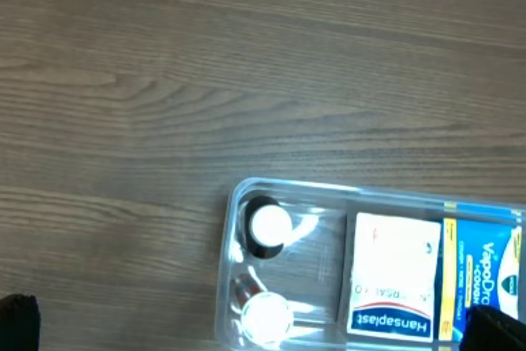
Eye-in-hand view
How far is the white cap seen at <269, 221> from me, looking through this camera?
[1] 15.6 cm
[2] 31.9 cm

2

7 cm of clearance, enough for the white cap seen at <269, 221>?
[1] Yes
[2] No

1

